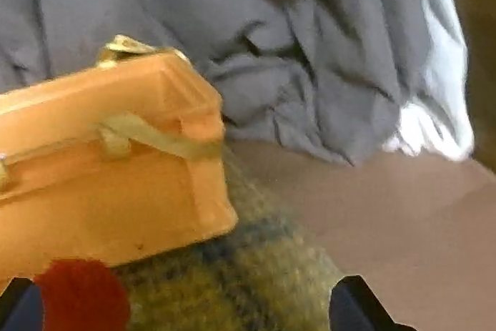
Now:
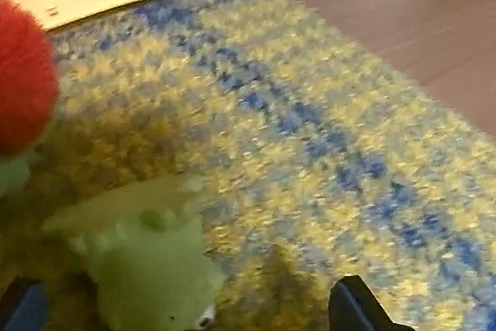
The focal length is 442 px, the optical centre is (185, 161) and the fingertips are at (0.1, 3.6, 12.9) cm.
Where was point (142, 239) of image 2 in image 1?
out of view
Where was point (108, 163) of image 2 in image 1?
out of view
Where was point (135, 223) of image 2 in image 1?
out of view
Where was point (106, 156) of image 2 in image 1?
out of view
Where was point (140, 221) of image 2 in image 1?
out of view
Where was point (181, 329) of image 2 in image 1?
out of view
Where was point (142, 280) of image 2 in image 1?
out of view
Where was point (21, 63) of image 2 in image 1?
[106, 305]
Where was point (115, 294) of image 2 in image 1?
out of view
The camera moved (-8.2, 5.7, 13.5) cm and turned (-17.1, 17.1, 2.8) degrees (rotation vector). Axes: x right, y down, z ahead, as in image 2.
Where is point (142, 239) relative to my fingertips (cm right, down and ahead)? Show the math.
In image 1: out of view, so can't triangulate
Depth by eye ≈ 12.5 cm
Right of the camera = (x − centre x) × depth / focal length = (142 − 185) × 12.5 / 442 = -1.2 cm
Down from the camera = (y − centre y) × depth / focal length = (239 − 161) × 12.5 / 442 = 2.2 cm
From the fingertips = (right, down, depth) − fingertips = (-1.2, 2.2, 12.5) − (0.1, 3.6, 12.9) = (-1.3, -1.4, -0.4) cm
Between the fingers? maybe
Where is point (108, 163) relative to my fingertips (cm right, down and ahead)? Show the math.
In image 1: out of view, so can't triangulate
Depth by eye ≈ 19.2 cm
Right of the camera = (x − centre x) × depth / focal length = (108 − 185) × 19.2 / 442 = -3.3 cm
Down from the camera = (y − centre y) × depth / focal length = (163 − 161) × 19.2 / 442 = 0.1 cm
From the fingertips = (right, down, depth) − fingertips = (-3.3, 0.1, 19.2) − (0.1, 3.6, 12.9) = (-3.4, -3.5, 6.3) cm
Between the fingers? no
